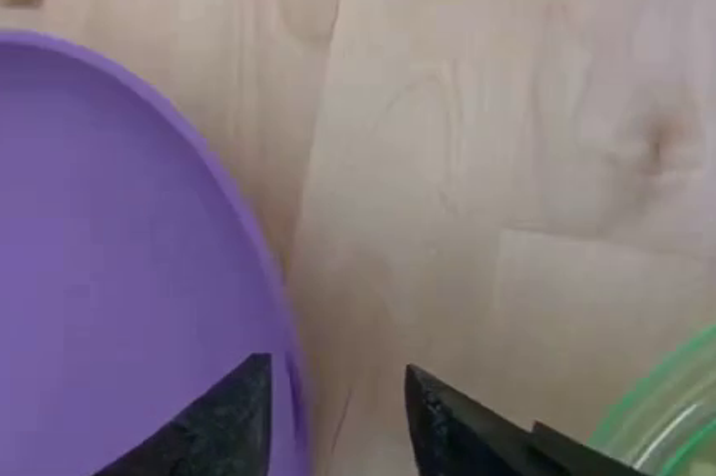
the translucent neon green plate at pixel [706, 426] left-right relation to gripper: right
